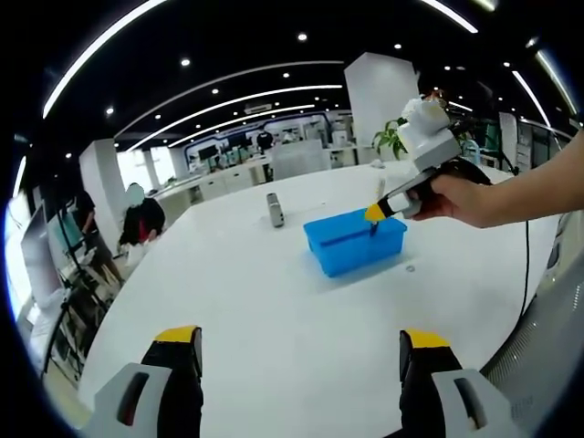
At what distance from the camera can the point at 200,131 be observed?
426.3 cm

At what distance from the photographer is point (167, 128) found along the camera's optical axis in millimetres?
3173

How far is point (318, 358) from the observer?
19.4cm

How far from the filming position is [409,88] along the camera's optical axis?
78.94 inches

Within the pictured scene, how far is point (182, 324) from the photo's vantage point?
0.263 meters

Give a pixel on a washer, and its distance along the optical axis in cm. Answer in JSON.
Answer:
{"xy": [410, 268], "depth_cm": 29.2}

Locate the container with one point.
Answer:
[354,240]

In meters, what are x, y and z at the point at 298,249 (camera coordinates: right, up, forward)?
(-0.008, -0.025, 0.411)

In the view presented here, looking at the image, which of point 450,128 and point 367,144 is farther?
point 367,144

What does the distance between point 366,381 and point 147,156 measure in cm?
576.8

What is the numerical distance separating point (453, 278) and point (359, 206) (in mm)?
364

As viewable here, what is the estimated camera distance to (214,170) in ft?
14.208

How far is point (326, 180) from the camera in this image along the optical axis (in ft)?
2.982

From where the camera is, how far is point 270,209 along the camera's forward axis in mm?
500

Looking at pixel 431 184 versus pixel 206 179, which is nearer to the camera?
pixel 431 184

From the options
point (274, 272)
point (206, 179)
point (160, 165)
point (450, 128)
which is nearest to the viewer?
point (450, 128)

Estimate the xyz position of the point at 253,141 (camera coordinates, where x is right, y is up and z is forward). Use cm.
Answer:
(-133.0, 259.0, 464.3)

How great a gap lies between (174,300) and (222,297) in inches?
4.73

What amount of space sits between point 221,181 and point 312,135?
2.060 m
